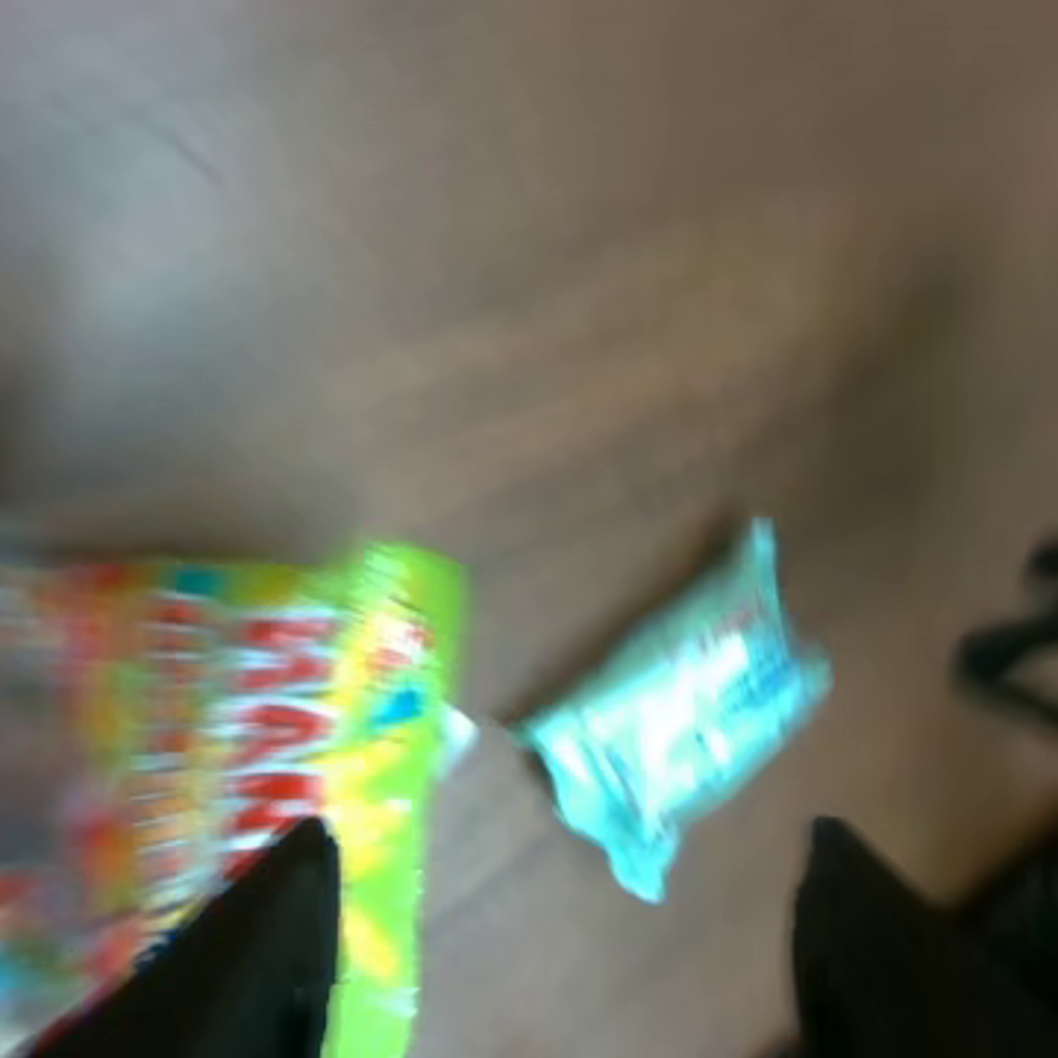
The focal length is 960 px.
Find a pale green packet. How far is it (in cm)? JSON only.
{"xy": [680, 718], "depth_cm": 33.8}
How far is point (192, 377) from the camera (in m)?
0.27
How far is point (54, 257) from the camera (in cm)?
24.8
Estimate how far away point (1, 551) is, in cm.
21.3
